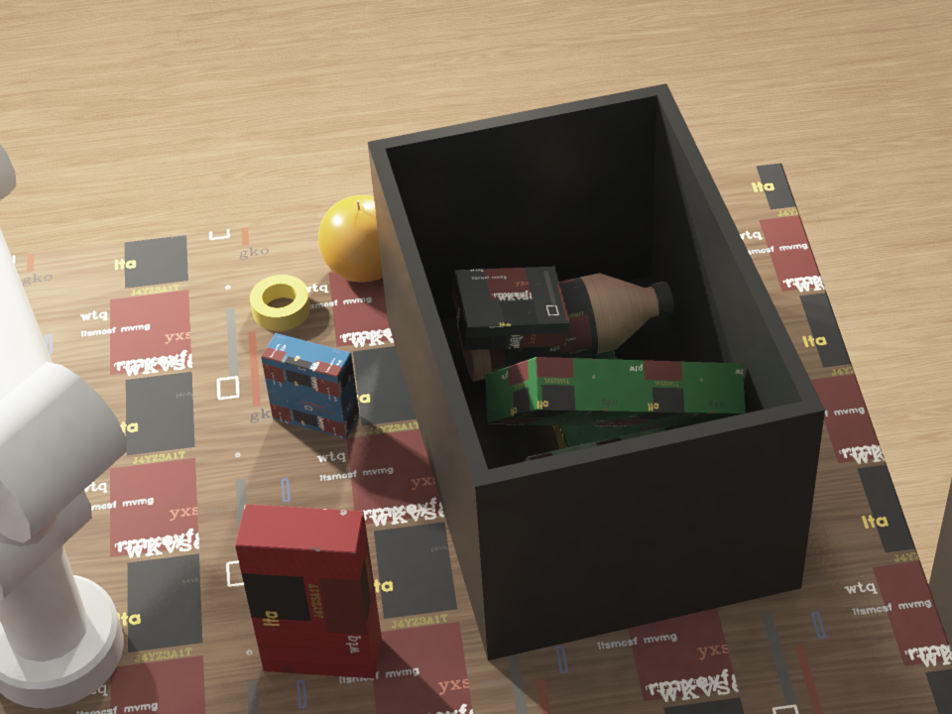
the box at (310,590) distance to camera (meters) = 1.45
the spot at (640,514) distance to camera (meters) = 1.45
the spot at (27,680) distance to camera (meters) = 1.51
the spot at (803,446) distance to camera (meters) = 1.44
